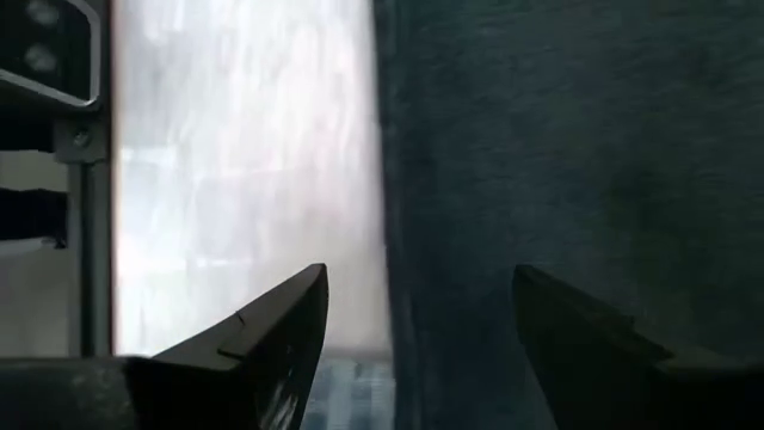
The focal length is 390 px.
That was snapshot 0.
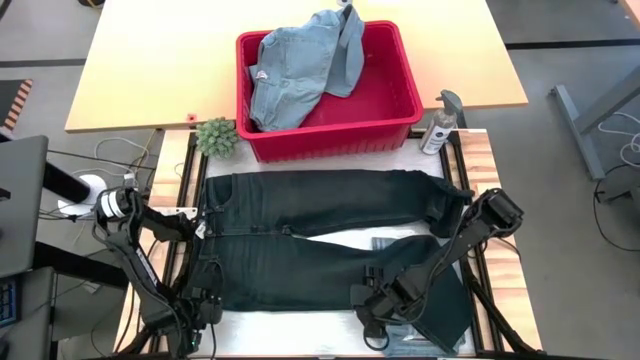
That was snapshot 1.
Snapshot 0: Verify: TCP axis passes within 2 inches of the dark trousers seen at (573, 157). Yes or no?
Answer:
no
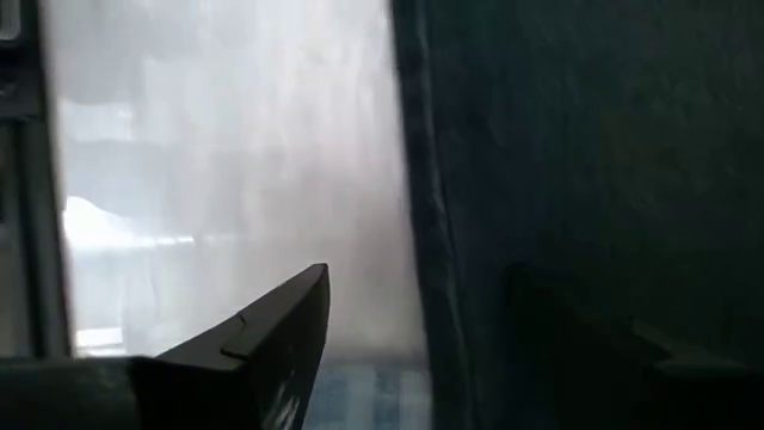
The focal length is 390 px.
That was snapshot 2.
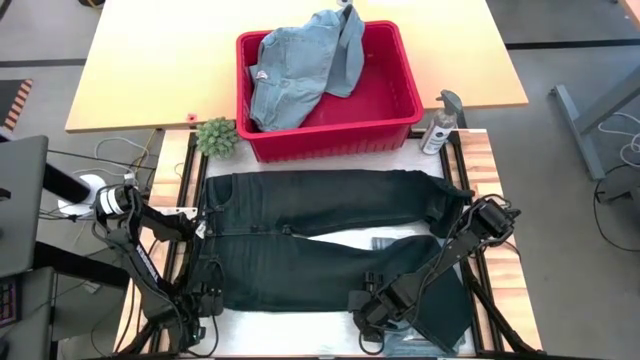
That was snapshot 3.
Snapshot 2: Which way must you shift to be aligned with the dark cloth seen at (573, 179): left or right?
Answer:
right
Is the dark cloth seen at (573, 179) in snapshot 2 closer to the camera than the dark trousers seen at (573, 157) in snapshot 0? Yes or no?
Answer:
yes
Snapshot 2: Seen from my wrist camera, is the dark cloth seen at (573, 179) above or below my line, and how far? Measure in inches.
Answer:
up: 1
